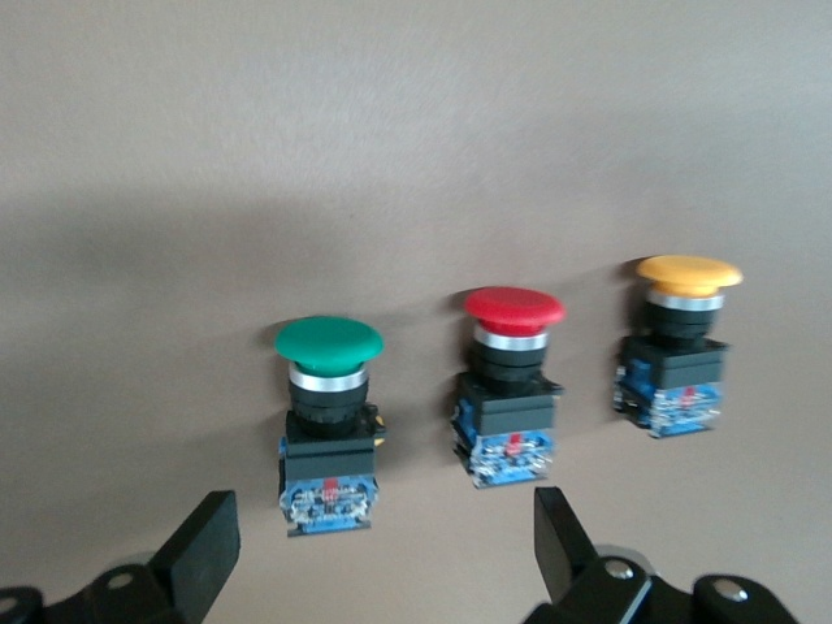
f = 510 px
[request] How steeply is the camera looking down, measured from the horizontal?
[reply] roughly 69 degrees
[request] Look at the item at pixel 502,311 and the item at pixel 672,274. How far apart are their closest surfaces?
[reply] roughly 5 cm
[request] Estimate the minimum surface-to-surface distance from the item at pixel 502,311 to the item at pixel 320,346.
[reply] roughly 3 cm
